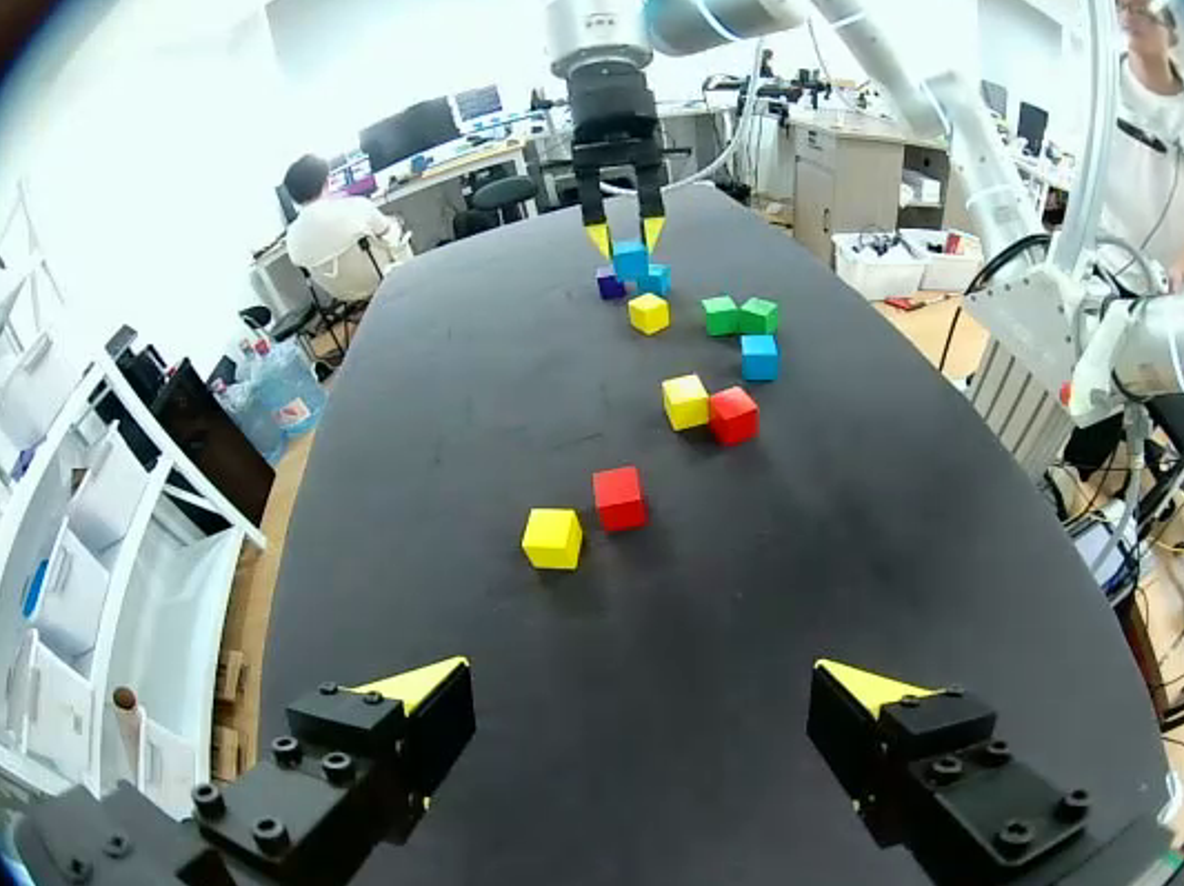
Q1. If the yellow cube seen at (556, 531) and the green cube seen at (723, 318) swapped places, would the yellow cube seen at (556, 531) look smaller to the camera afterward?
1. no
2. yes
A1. 2. yes

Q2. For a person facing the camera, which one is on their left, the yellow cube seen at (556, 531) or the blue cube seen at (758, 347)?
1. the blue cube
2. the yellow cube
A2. 1. the blue cube

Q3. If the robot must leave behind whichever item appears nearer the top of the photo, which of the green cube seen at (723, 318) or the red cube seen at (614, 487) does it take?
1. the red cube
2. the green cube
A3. 1. the red cube

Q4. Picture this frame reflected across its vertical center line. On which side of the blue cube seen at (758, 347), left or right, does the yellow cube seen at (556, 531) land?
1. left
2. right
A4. 2. right

